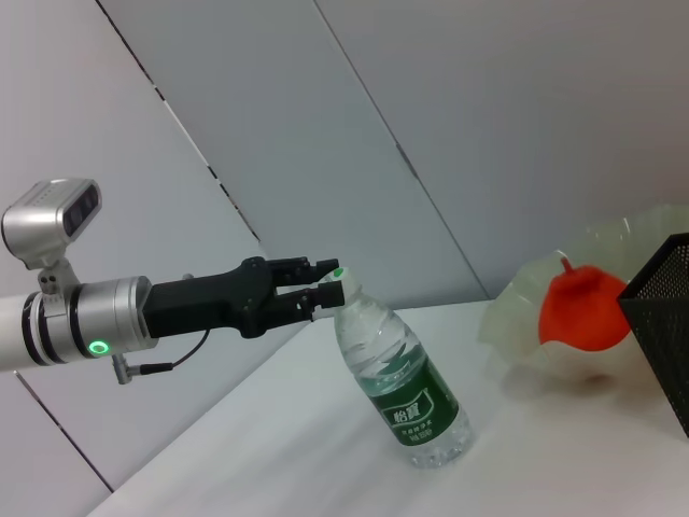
What distance is the bottle located at (405, 382) from the camera at?
511 mm
What distance is the spot at pixel (126, 161) from the camera at?
983 mm
What distance is the spot at pixel (529, 289) from the camera at?
627 mm
What distance is the spot at pixel (39, 331) from the camera at?
482 mm
